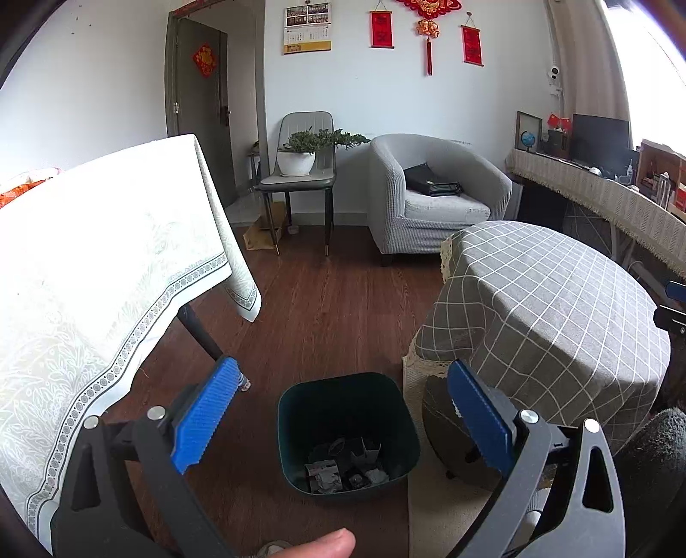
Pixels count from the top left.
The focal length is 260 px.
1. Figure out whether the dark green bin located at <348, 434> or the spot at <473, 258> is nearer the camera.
The spot at <473, 258>.
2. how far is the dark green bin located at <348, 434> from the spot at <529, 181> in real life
About 1765 mm.
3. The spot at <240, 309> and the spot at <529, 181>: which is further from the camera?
The spot at <529, 181>.
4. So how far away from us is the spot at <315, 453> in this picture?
About 582 mm.
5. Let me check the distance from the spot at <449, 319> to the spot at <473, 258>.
About 100 mm.
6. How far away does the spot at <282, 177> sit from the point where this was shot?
About 1394 mm.
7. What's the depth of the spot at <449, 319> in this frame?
About 373 mm.
